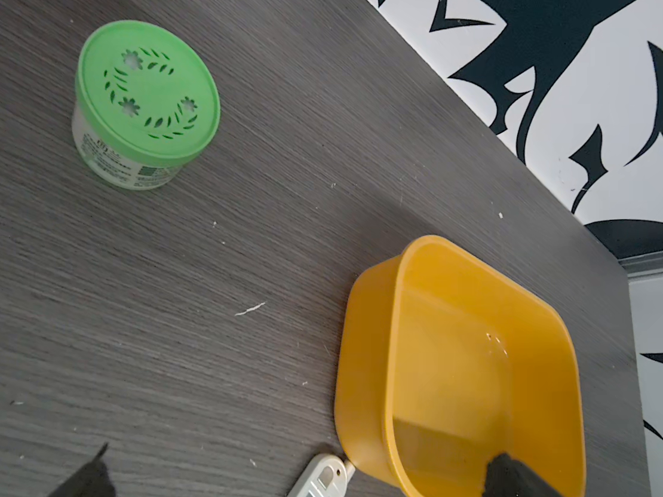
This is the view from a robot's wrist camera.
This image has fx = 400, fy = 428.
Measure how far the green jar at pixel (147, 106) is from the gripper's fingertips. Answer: Approx. 0.173 m
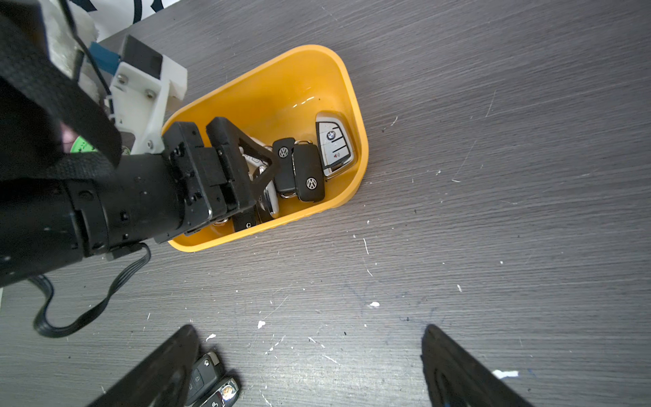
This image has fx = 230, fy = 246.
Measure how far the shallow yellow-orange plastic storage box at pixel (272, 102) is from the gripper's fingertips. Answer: Approx. 0.264 m
